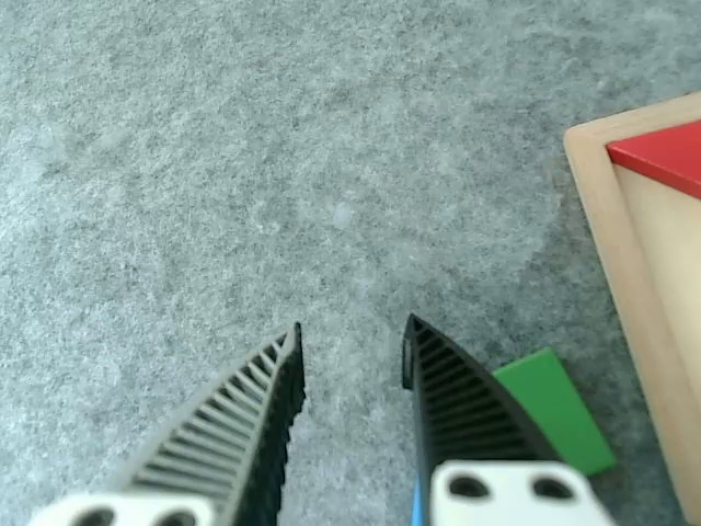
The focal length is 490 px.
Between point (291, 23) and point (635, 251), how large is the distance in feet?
0.53

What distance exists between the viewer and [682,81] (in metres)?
0.16

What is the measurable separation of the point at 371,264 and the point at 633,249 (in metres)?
0.08

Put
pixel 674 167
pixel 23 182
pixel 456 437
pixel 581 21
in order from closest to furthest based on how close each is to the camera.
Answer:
pixel 456 437
pixel 674 167
pixel 581 21
pixel 23 182

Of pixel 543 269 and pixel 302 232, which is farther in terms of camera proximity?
pixel 302 232

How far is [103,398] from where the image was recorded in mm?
189

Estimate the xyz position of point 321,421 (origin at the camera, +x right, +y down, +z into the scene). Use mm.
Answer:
(-9, 50, 162)

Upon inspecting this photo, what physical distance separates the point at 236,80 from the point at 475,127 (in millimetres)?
105

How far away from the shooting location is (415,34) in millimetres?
192

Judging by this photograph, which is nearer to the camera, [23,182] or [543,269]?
[543,269]

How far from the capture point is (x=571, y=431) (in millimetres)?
133

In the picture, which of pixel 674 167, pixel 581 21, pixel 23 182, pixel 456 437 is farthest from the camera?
pixel 23 182

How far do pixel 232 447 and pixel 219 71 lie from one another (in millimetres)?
176

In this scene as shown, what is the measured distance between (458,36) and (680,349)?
13.0cm

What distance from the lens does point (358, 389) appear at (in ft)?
0.53

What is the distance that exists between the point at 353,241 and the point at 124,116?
5.12 inches

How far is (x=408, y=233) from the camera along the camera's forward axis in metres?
0.17

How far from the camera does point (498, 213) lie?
16.4 cm

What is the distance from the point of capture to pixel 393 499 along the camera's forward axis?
5.90 inches

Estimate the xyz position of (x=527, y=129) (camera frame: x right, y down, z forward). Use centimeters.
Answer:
(6.1, -4.7, 16.9)

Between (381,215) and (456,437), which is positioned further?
(381,215)

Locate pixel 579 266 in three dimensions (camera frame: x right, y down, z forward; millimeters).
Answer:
(71, 0, 152)

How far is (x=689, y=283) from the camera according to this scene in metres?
0.14
